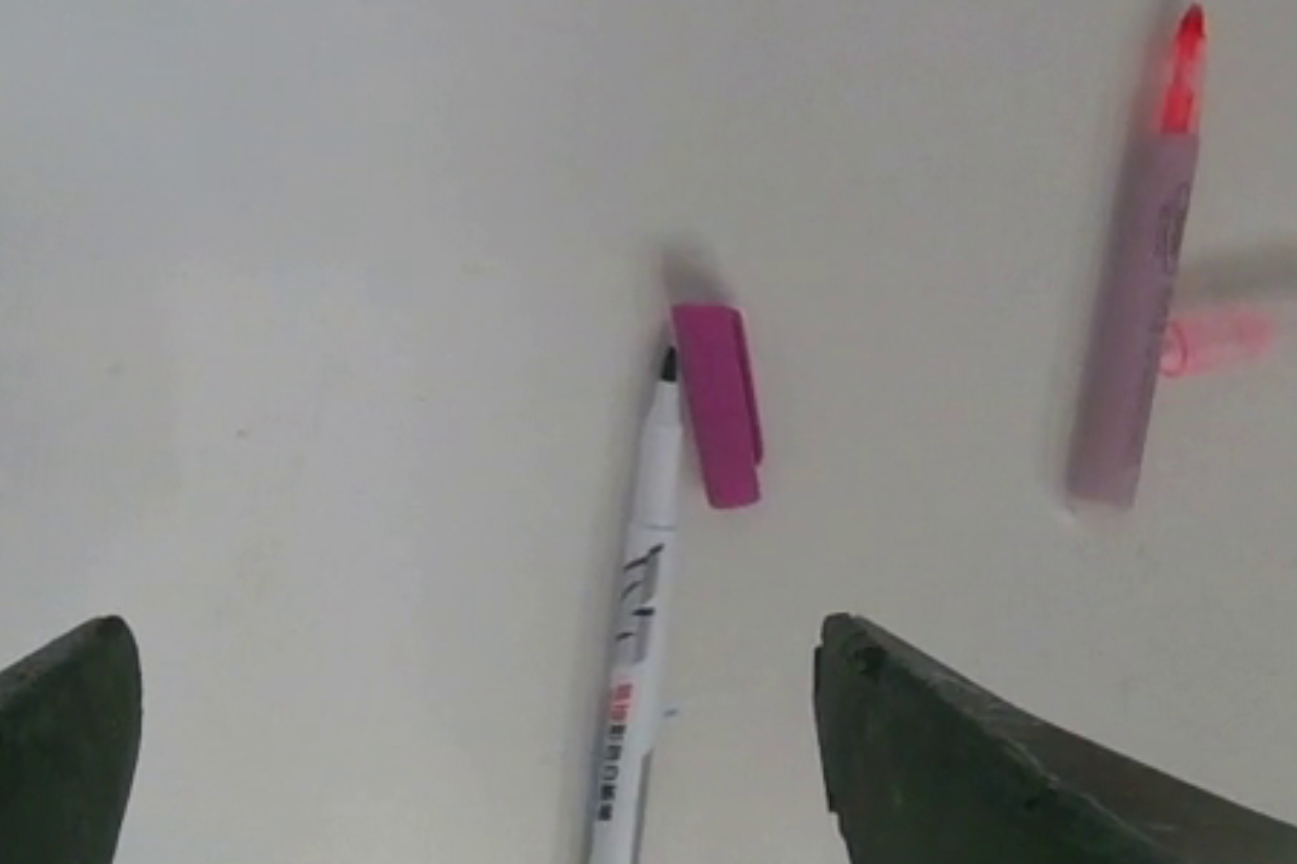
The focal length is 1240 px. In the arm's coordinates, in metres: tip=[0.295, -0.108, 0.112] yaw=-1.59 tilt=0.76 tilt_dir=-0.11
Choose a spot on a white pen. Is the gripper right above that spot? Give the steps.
White pen: at (639, 634)
Where the gripper would land: (436, 518)
Error right in the picture ≈ 0.041 m
Error up in the picture ≈ -0.025 m
Picture right, in the arm's axes = (cos(yaw), sin(yaw)) = (cos(-1.59), sin(-1.59)) = (-0.019, -1.000)
Picture up, in the arm's axes = (-sin(yaw), cos(yaw)) = (1.000, -0.019)
Move = error right · picture right + error up · picture up = 0.041 · (-0.019, -1.000) + (-0.025) · (1.000, -0.019) = (-0.026, -0.041) m
Goal = tip + move = (0.295, -0.108) + (-0.026, -0.041) = (0.269, -0.149) m
Distance to move = √((-0.026)² + (-0.041)²) = 0.049 m
Lined up (within 0.02 m)? 0.049 ≥ 0.02, so no
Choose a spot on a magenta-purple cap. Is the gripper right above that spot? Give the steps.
Magenta-purple cap: at (709, 325)
Where the gripper would land: (436, 518)
Error right in the picture ≈ 0.053 m
Error up in the picture ≈ 0.039 m
Picture right, in the arm's axes = (cos(yaw), sin(yaw)) = (cos(-1.59), sin(-1.59)) = (-0.019, -1.000)
Picture up, in the arm's axes = (-sin(yaw), cos(yaw)) = (1.000, -0.019)
Move = error right · picture right + error up · picture up = 0.053 · (-0.019, -1.000) + 0.039 · (1.000, -0.019) = (0.038, -0.054) m
Goal = tip + move = (0.295, -0.108) + (0.038, -0.054) = (0.333, -0.162) m
Distance to move = √(0.038² + (-0.054)²) = 0.066 m
Lined up (within 0.02 m)? 0.066 ≥ 0.02, so no
